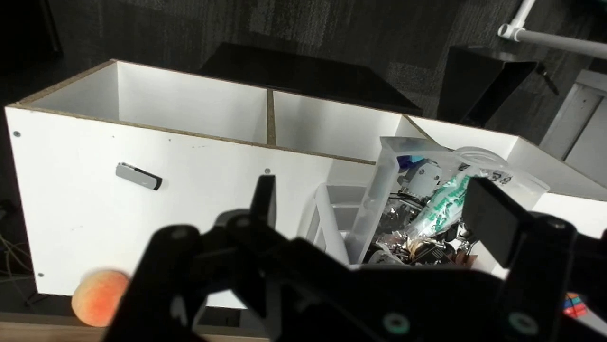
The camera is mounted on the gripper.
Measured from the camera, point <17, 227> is 129.3 centimeters away.
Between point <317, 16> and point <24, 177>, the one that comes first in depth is point <24, 177>.
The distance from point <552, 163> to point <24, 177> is 92.5 centimeters.
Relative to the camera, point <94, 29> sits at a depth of 110.5 centimeters.
